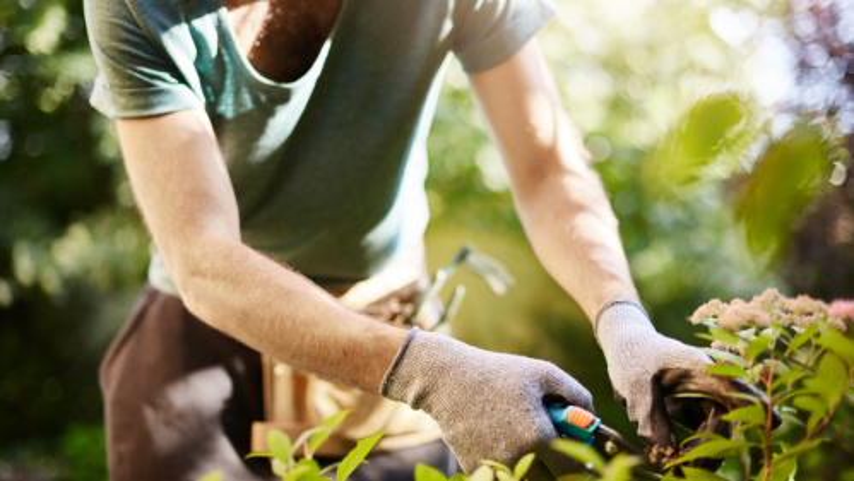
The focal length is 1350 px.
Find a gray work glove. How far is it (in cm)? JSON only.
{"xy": [485, 401], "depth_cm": 108.4}
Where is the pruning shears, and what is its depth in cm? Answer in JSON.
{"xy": [594, 433], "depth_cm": 105.8}
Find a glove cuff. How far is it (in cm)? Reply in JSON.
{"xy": [397, 362], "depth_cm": 113.1}
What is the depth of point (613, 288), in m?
1.304
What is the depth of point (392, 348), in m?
1.140
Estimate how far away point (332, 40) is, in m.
1.454
